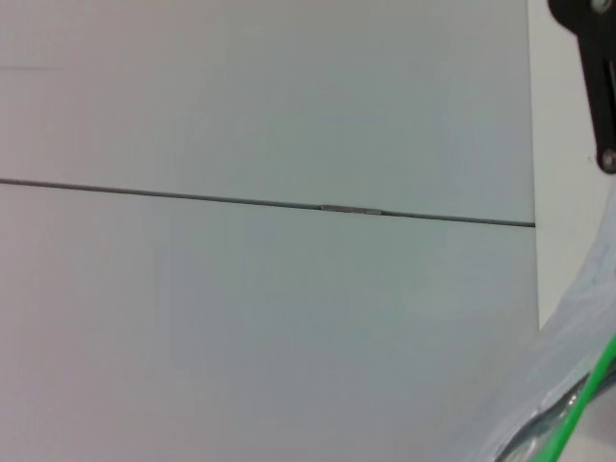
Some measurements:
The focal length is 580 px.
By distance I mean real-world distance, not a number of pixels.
Point (x=337, y=202) lies at a distance from point (x=308, y=124) of about 6.0 centimetres.
Between point (x=561, y=136) and point (x=160, y=262), the distance is 28.7 centimetres.
The estimated depth of point (x=160, y=262) from the camera is 40.4 centimetres.
In this image, the depth of point (x=420, y=118) is roughly 42.7 centimetres.
The depth of point (x=561, y=136) is 40.2 centimetres.
The distance between the lens and point (x=64, y=363) is 38.6 centimetres.
The scene depth at point (x=88, y=379) is 38.5 centimetres.
